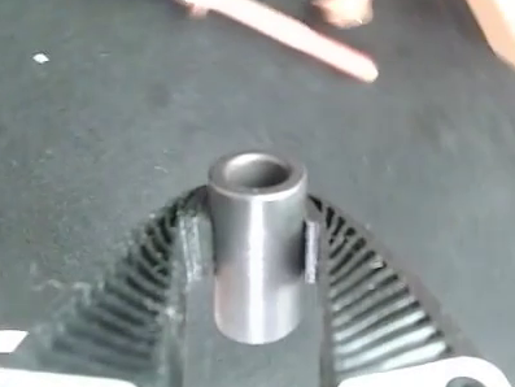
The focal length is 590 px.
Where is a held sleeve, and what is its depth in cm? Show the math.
Location: (256, 260)
Opposite edges: (257, 151), (268, 341)
Size in pixels = √((268 - 257)² + (341 - 151)²) = 190 px
Physical size ≈ 4.0 cm
Depth = focal length × physical size / size in pixels = 590 × 4.0 / 190 = 12.4 cm
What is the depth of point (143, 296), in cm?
9.5
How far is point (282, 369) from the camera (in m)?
0.274
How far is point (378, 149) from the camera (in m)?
0.244
